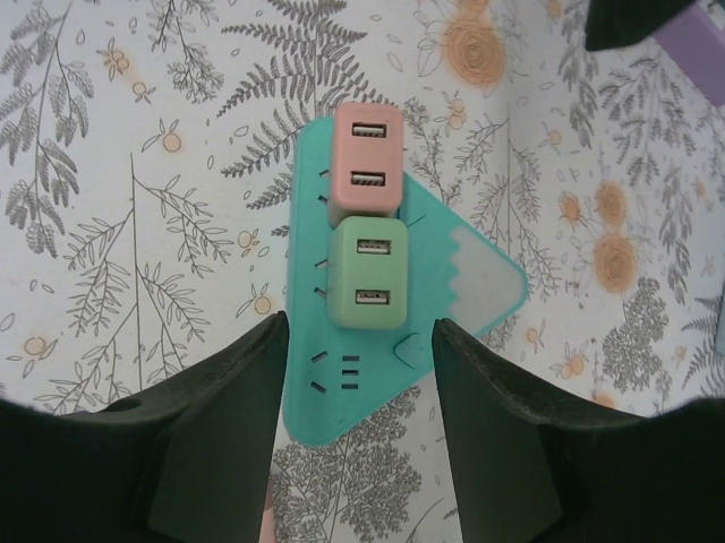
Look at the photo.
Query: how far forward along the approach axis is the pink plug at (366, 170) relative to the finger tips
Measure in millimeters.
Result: 48 millimeters
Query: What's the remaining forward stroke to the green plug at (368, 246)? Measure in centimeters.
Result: 2.8 centimeters
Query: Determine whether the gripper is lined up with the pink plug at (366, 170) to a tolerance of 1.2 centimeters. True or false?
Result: False
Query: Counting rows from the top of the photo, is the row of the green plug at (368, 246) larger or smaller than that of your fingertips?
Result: Smaller
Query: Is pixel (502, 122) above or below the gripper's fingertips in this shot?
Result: Above
